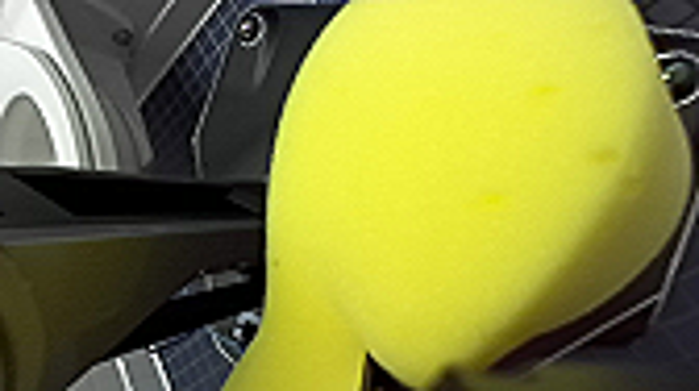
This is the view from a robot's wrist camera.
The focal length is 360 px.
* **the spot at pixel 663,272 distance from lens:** 14.1in
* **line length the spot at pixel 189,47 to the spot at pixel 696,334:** 51.1in
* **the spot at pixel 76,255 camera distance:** 5.7in
